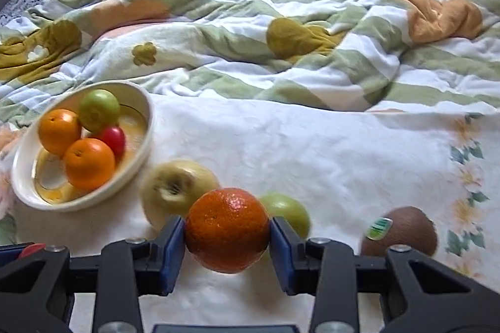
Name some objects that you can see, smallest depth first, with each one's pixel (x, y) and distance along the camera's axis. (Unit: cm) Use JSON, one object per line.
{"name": "green apple", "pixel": [276, 204], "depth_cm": 27.5}
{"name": "green apple", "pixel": [170, 189], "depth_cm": 30.0}
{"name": "small red fruit", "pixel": [114, 137], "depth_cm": 39.6}
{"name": "green apple", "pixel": [98, 109], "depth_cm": 41.1}
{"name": "white bowl", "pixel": [131, 95], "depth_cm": 44.6}

